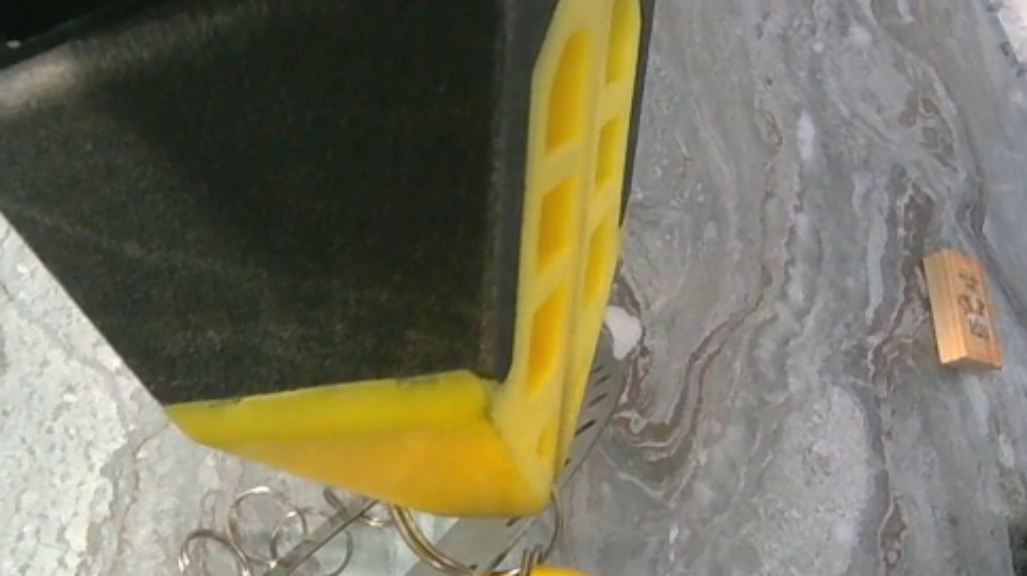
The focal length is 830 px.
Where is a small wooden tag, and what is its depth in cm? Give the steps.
Position in the image: (960, 296)
Edge pixels: (949, 248), (972, 365)
Apparent size = √((972 − 949)² + (365 − 248)²) = 119 px
Physical size ≈ 6.2 cm
Depth = focal length × physical size / apparent size = 830 × 6.2 / 119 = 43.2 cm
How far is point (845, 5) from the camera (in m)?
0.493
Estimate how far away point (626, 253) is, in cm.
33.5
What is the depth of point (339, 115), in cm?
5.9
